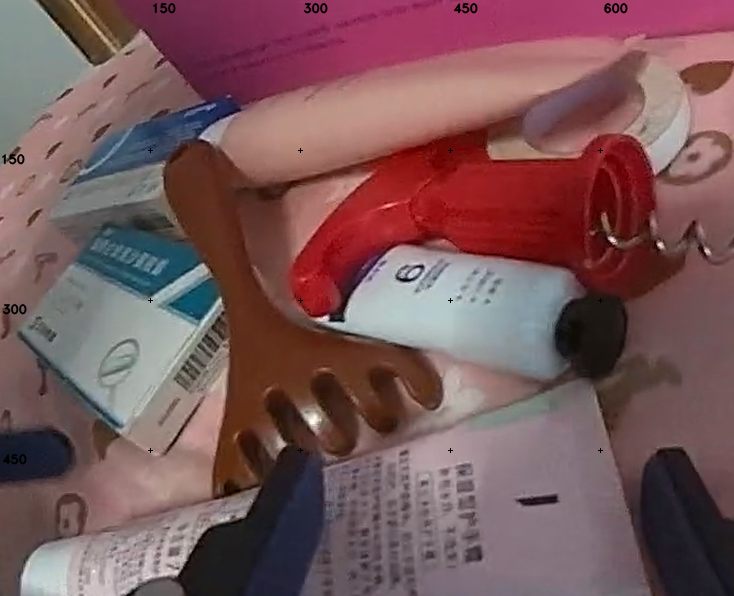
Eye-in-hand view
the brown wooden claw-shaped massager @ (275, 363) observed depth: 17 cm
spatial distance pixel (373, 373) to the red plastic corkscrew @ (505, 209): 5 cm
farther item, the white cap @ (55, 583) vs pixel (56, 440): pixel (56, 440)
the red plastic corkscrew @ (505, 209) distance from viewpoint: 15 cm
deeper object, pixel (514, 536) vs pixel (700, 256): pixel (700, 256)
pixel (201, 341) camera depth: 20 cm
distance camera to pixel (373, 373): 16 cm
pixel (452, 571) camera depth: 11 cm
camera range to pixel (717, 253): 14 cm
